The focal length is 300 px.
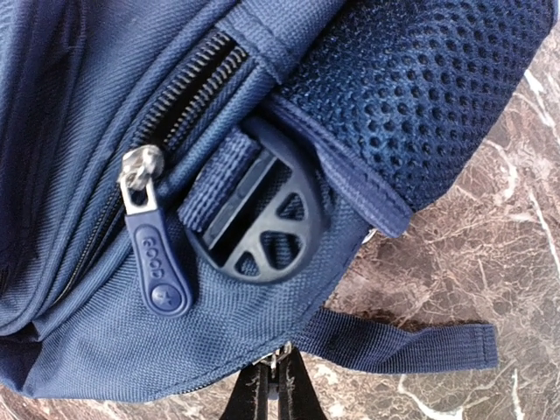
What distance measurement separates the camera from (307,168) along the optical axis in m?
0.066

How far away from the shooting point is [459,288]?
4.93 inches

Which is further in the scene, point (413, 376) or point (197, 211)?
point (413, 376)

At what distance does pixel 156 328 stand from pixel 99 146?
0.050m

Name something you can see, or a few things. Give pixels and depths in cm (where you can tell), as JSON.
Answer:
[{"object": "mesh side pocket", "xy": [420, 87]}, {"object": "round black strap buckle", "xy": [262, 223], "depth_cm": 6.6}]

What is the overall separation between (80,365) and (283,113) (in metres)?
0.097

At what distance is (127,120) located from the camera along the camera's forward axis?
0.215ft

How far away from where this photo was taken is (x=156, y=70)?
63 mm

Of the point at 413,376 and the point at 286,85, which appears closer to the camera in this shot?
the point at 286,85

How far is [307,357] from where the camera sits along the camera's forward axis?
13.0 cm

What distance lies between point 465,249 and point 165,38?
0.148 m

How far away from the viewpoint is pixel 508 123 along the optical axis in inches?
4.75

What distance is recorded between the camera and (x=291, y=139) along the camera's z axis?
69mm

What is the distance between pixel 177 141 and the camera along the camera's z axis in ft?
0.222

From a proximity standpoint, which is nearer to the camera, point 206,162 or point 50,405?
point 206,162

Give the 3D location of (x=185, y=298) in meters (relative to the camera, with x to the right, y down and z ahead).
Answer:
(-0.022, 0.022, 0.071)

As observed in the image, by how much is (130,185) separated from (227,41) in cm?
4.1

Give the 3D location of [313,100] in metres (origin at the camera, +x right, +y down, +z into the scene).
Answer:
(0.010, -0.027, 0.069)
